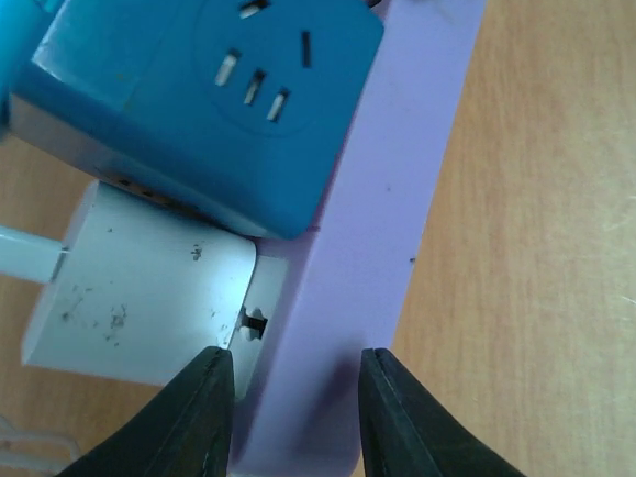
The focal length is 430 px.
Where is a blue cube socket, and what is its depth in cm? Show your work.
Location: (197, 82)
Endpoints: (55, 10), (349, 123)
Span in the image = sqrt((349 - 55)^2 + (123 - 10)^2) = 315 px
Real span: about 5.9 cm
Distance from the camera = focal length * real span / span in the image = 430 * 5.9 / 315 = 8.1 cm
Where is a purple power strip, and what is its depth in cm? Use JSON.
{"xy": [346, 284], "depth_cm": 9.9}
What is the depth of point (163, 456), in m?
0.057
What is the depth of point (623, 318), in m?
0.130
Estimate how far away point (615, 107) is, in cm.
14.6
